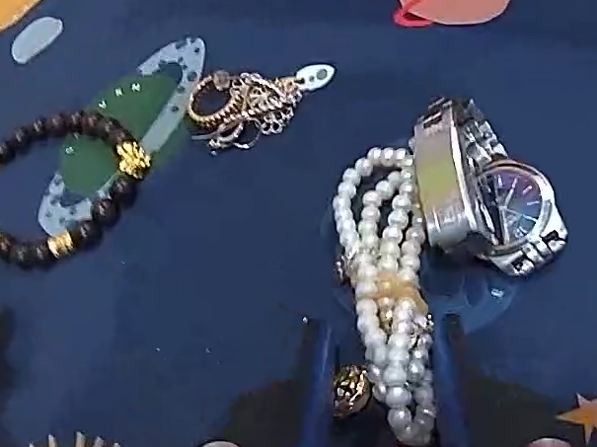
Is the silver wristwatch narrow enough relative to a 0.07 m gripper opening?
yep

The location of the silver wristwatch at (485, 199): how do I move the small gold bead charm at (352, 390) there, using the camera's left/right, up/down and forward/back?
right: 0.028 m / up: 0.040 m / forward: 0.005 m

